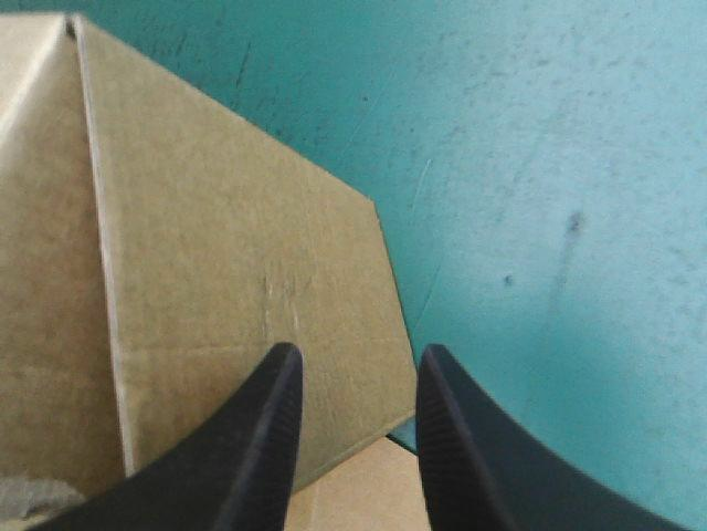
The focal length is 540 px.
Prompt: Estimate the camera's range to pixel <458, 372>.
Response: Roughly 10.6 centimetres.

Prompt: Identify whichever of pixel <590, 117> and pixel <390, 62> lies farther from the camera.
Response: Probably pixel <390, 62>.

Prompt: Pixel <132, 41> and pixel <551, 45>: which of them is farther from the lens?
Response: Pixel <132, 41>, by depth.

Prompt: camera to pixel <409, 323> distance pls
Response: Around 26.1 centimetres.

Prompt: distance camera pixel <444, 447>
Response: It's 9.2 centimetres away.

